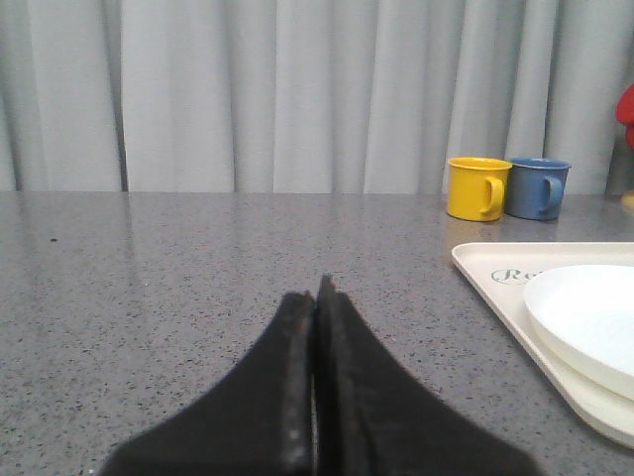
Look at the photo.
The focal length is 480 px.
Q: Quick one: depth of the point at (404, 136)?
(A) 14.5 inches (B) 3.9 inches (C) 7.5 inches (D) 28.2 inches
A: (D) 28.2 inches
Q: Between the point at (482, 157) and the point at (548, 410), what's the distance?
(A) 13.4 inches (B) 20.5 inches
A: (B) 20.5 inches
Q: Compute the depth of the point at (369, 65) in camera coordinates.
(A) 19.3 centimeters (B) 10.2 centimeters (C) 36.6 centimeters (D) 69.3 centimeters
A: (D) 69.3 centimeters
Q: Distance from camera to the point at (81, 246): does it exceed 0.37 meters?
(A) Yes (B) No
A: (A) Yes
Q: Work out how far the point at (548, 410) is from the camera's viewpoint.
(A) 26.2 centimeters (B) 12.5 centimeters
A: (A) 26.2 centimeters
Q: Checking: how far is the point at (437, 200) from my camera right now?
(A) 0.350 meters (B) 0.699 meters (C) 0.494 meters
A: (B) 0.699 meters
